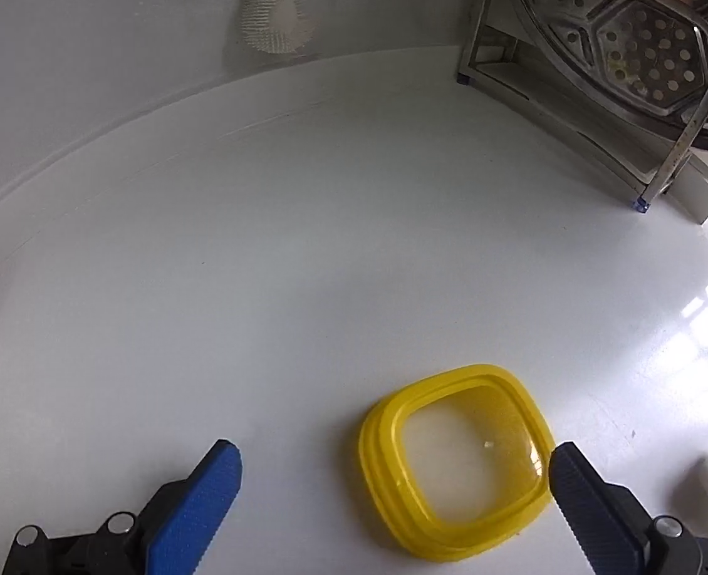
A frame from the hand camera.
(1) Could you work out the distance between pixel 604,98 and pixel 178,324, in meters? Answer in JSON.
Solution: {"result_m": 0.325}
(2) What's the distance to pixel 604,445 from the camera position, in meters? Answer in JSON.
Solution: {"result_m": 0.131}
(3) Pixel 190,169 nearer to the lens than pixel 215,492? Answer in JSON.
Solution: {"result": false}
(4) Which is farther away in this picture, pixel 178,324 or pixel 604,98? Answer in JSON.
Solution: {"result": "pixel 604,98"}
(5) distance from camera to pixel 554,419, in meters? Answer in JSON.
Solution: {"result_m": 0.139}
(6) Please report the distance between the lens and pixel 246,74. I need it in meters. Answer in JSON.
Solution: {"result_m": 0.233}
